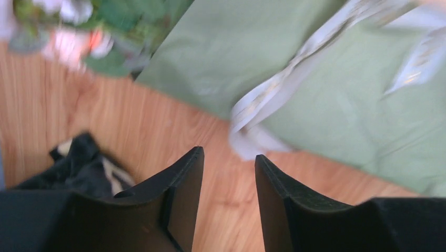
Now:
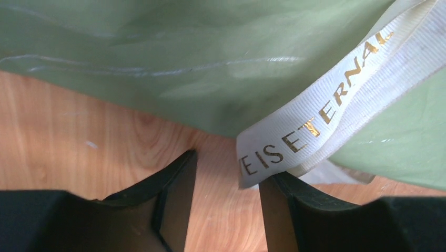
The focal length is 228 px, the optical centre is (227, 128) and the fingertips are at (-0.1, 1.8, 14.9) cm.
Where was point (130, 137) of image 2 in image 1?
[186, 120]
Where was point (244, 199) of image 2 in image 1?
[236, 161]
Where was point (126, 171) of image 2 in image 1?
[180, 139]
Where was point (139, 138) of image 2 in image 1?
[189, 121]
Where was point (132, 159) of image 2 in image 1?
[184, 133]
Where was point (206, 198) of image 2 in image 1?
[217, 158]
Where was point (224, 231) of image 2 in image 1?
[226, 182]
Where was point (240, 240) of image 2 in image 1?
[234, 189]
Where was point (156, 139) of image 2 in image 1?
[197, 122]
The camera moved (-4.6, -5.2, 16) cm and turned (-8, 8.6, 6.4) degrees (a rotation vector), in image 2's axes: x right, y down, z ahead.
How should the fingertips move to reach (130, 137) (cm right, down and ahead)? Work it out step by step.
In image 1: (186, 120)
Lens distortion: small
With the camera's turn undone = (186, 120) rotated by (8, -8.6, -6.4) degrees = (146, 94)
Disparity in y = 94 − 137 = -43 px
Pixels from centre = 94 − 128 = -34 px
Depth = (focal length × move down − pixels from centre × move ahead) ÷ disparity = (228 × (-5.2) − (-34) × 16) ÷ (-43) = (-1185.6 − (-544)) ÷ (-43) = -641.6 ÷ (-43) = 14.9 cm
Right of the camera = (x − centre x) × depth ÷ focal length = (130 − 227) × 14.9 ÷ 228 = -6.3 cm
Down from the camera = (y − centre y) × depth ÷ focal length = (137 − 128) × 14.9 ÷ 228 = 0.6 cm
From the fingertips = (right, down, depth) − fingertips = (-6.3, 0.6, 14.9) − (-0.1, 1.8, 14.9) = (-6.2, -1.2, 0.0) cm
Between the fingers? no
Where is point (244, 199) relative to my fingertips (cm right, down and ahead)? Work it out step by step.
In image 1: (236, 161)
Lens distortion: small
With the camera's turn undone = (236, 161) rotated by (8, -8.6, -6.4) degrees = (204, 130)
Disparity in y = 130 − 199 = -69 px
Pixels from centre = 130 − 128 = 2 px
Depth = (focal length × move down − pixels from centre × move ahead) ÷ disparity = (228 × (-5.2) − 2 × 16) ÷ (-69) = (-1185.6 − 32) ÷ (-69) = -1217.6 ÷ (-69) = 17.6 cm
Right of the camera = (x − centre x) × depth ÷ focal length = (244 − 227) × 17.6 ÷ 228 = 1.3 cm
Down from the camera = (y − centre y) × depth ÷ focal length = (199 − 128) × 17.6 ÷ 228 = 5.5 cm
From the fingertips = (right, down, depth) − fingertips = (1.3, 5.5, 17.6) − (-0.1, 1.8, 14.9) = (1.4, 3.7, 2.7) cm
Between the fingers? no
